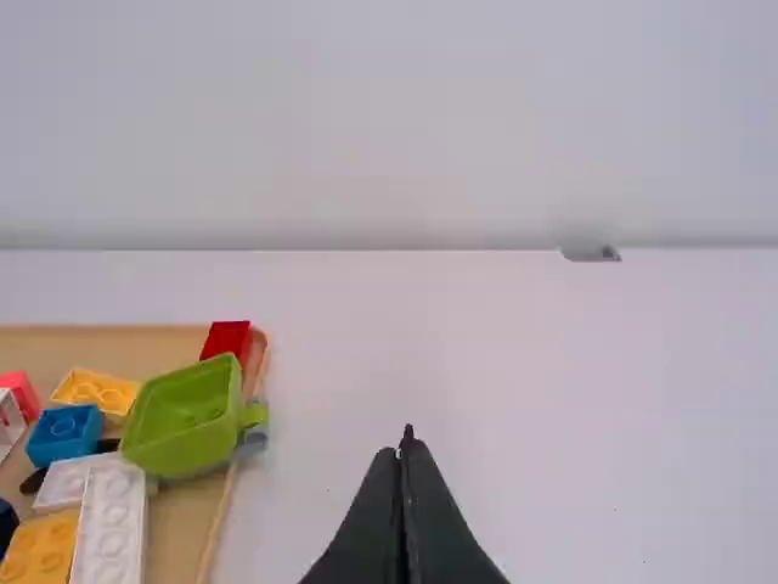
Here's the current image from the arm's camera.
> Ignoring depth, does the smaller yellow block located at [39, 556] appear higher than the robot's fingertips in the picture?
no
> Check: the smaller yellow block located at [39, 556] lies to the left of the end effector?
yes
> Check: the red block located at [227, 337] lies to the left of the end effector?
yes
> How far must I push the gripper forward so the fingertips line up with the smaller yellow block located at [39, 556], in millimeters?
86 millimeters
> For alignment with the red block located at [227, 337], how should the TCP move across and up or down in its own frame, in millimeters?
139 millimeters left and 126 millimeters down
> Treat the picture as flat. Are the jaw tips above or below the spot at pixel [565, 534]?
above
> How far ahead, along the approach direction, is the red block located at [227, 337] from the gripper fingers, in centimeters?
25.9 centimeters
